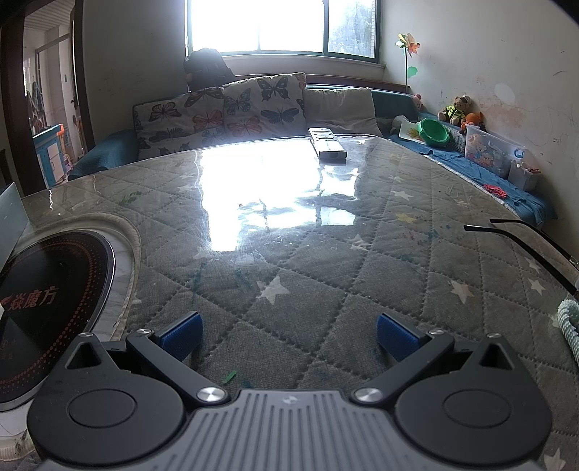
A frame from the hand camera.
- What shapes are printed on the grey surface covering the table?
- The grey surface is printed with scattered stars.
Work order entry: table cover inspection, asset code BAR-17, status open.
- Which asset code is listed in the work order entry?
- BAR-17
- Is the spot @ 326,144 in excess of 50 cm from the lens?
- no
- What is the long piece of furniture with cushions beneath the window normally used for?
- Sitting or lounging
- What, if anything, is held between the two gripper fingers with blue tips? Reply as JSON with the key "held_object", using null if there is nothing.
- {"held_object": null}
